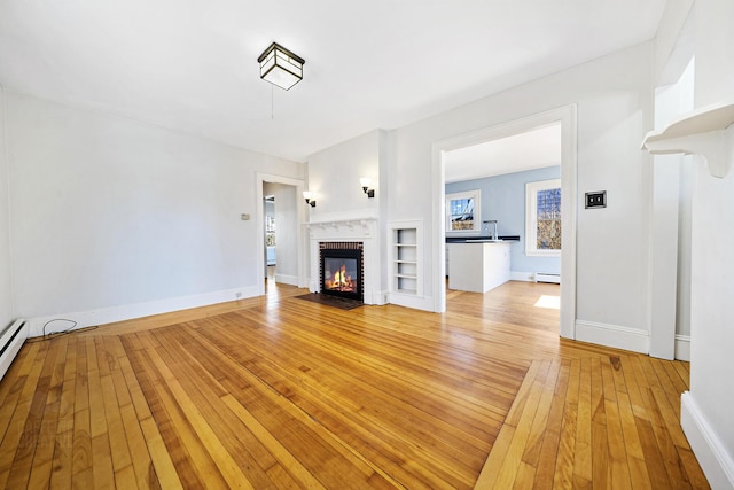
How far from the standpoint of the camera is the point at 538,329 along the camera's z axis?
9.52ft

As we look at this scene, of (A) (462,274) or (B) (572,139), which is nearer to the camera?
(B) (572,139)

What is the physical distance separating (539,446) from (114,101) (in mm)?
5041

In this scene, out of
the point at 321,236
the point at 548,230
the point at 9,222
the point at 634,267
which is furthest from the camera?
the point at 548,230

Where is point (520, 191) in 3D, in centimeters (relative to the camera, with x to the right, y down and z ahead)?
(367, -129, 626)

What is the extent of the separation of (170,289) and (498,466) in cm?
450

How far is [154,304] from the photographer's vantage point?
3.77 meters

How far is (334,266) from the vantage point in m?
4.81

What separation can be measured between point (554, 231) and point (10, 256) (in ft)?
28.4

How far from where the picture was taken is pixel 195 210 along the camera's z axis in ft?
13.7

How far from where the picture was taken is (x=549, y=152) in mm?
4918

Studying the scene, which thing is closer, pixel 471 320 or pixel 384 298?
pixel 471 320

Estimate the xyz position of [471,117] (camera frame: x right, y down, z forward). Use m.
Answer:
(1.30, -1.58, 3.24)

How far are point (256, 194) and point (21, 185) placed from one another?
269cm

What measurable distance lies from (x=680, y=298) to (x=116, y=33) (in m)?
4.98

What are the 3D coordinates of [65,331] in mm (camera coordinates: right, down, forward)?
(-3564, 1018, 3096)

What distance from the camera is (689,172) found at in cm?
204

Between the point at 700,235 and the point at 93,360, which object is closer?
the point at 700,235

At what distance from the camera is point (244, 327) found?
3148mm

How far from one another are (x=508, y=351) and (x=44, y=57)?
16.2 ft

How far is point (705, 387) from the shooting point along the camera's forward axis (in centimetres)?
117

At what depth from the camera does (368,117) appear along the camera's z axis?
3641 mm

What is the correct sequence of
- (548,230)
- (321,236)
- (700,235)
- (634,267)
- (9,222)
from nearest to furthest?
(700,235)
(634,267)
(9,222)
(321,236)
(548,230)
